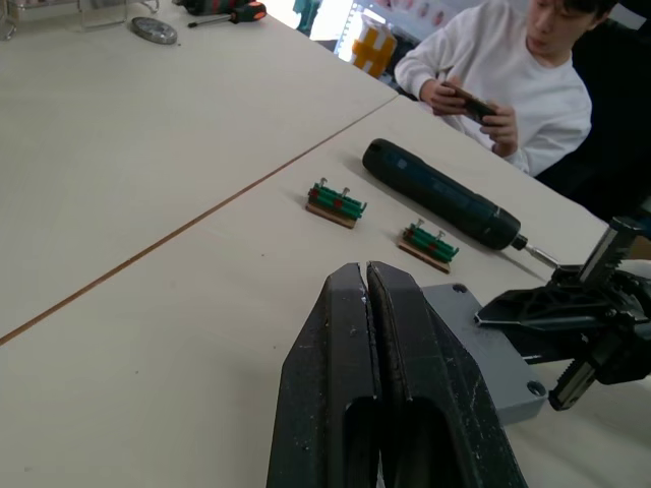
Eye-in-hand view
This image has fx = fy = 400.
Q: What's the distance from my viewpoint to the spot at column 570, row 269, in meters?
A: The depth is 0.236 m.
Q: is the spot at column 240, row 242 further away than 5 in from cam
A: Yes.
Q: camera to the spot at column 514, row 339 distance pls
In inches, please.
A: 7.8 in.
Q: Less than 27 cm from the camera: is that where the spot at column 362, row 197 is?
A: No.
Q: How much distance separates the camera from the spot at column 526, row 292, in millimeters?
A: Roughly 211 mm from the viewpoint.
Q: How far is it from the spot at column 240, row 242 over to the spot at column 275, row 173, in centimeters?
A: That's roughly 9.5 cm.
